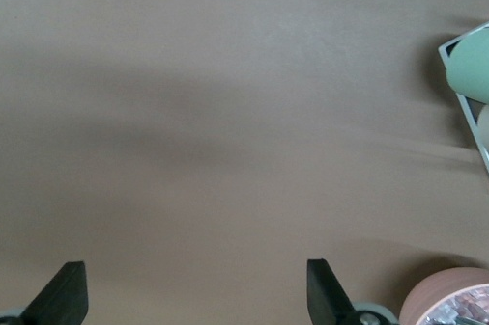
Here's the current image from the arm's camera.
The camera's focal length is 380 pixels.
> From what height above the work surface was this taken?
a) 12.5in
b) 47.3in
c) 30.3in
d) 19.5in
d
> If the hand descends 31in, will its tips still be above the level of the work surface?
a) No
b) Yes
a
